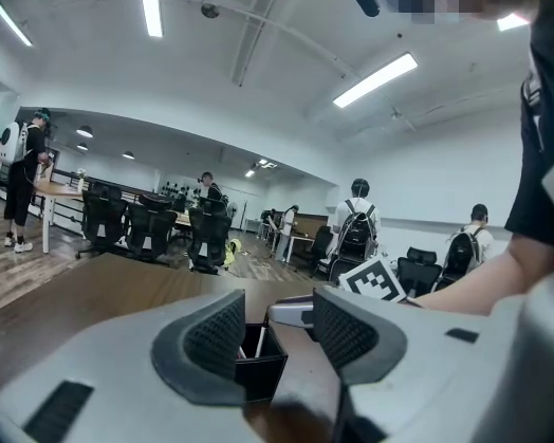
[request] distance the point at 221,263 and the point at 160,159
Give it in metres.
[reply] Around 4.27 m, point to point.
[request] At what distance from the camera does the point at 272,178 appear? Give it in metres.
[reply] About 4.99 m from the camera.
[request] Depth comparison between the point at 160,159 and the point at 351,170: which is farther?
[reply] The farther one is the point at 160,159.
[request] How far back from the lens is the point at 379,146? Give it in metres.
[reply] It's about 2.69 m away.
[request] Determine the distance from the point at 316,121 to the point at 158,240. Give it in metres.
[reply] Somewhere around 3.49 m.
